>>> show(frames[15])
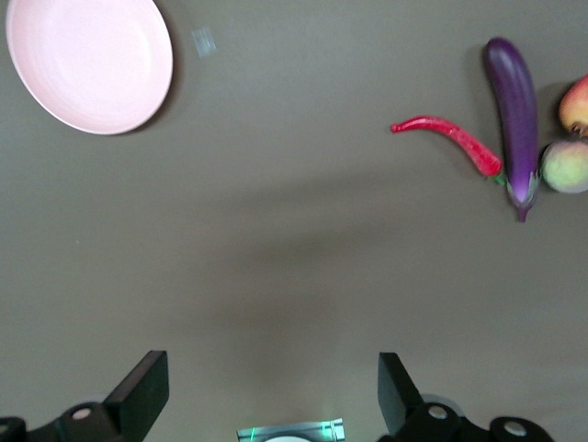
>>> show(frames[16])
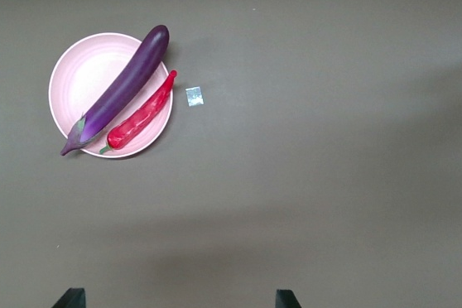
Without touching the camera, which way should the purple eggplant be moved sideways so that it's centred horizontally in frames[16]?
right
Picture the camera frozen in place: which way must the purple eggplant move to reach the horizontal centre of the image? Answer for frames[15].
left
